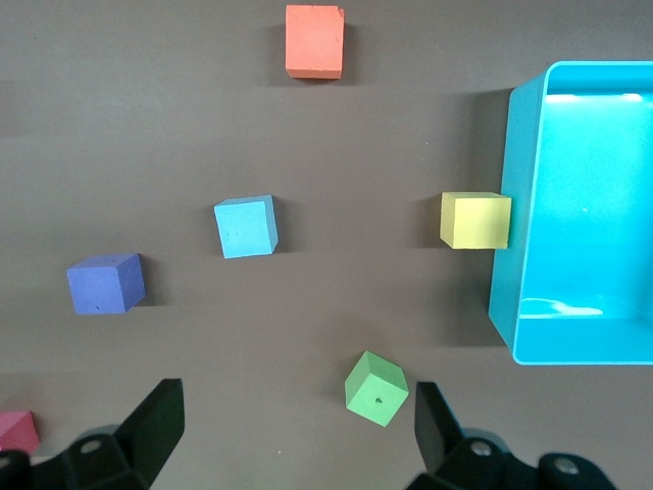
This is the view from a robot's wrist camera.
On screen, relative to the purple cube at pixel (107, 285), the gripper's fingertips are lower.
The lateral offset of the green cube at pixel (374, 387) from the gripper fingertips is 73 mm right.
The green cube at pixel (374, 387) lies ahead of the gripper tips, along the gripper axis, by 326 mm.
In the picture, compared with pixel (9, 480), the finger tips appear higher.
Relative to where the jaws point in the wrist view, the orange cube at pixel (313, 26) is 256 mm up.
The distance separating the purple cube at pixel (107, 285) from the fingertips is 403 mm.
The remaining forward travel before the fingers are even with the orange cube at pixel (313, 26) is 268 mm.
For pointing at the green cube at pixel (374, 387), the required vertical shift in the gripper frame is down.
